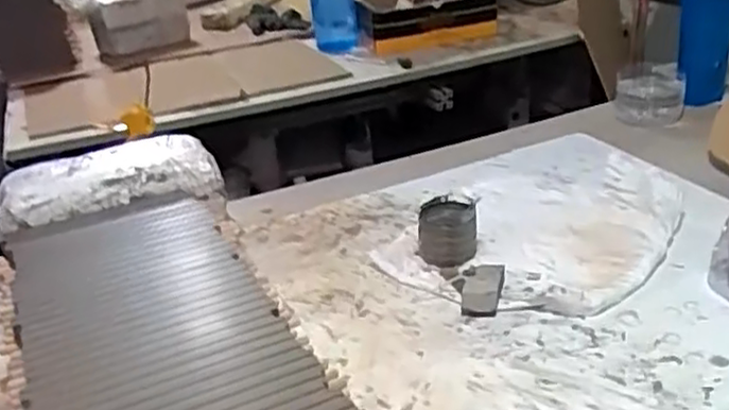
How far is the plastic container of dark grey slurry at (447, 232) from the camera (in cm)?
83.9
